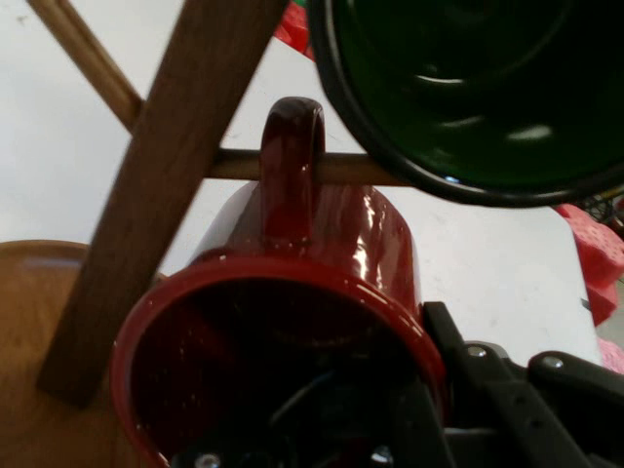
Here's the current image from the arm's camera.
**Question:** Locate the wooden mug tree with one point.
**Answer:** (165,195)

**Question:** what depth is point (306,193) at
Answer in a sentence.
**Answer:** The camera is separated from point (306,193) by 0.136 meters.

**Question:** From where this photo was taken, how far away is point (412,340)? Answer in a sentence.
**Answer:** The z-distance from the camera to point (412,340) is 0.133 meters.

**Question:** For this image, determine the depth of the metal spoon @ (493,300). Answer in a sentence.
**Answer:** The camera can't see the metal spoon from here.

